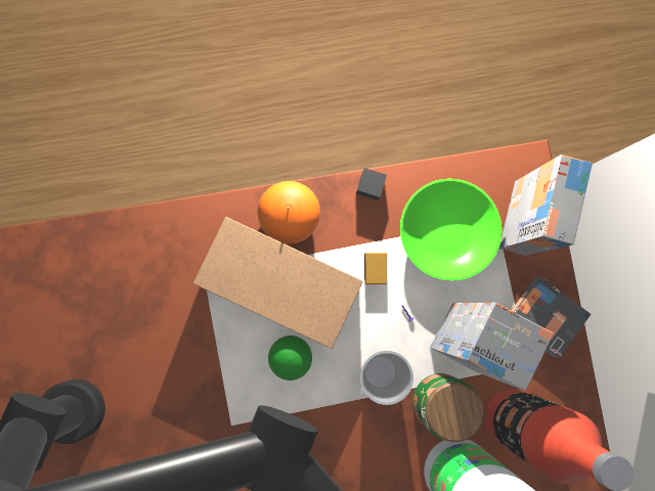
what depth is the surface at x=519, y=327 at
[a] 709 millimeters
[b] 484 millimeters
[c] 1037 millimeters

[a]

Of the two, the bottle at x=555, y=440 and the block at x=376, y=268, which one is farther back?
[a] the block
[b] the bottle

[a]

From this vantage point, how far off is the box at x=552, y=313?
[a] 892 millimeters
[b] 1574 millimeters
[c] 286 millimeters
[d] 506 millimeters

[a]

what's the real distance the bottle at x=555, y=440 to the block at x=376, y=268
[a] 67 millimeters
[b] 31 millimeters
[c] 313 millimeters
[d] 144 millimeters

[c]

What is the distance between the camera and the bowl at x=450, y=229?
[a] 1392 millimeters
[b] 403 millimeters
[c] 609 millimeters
[d] 921 millimeters

[d]

How far is the box at x=552, y=313 to the bowl at x=450, y=229?
[a] 119 millimeters
[b] 170 millimeters

[b]

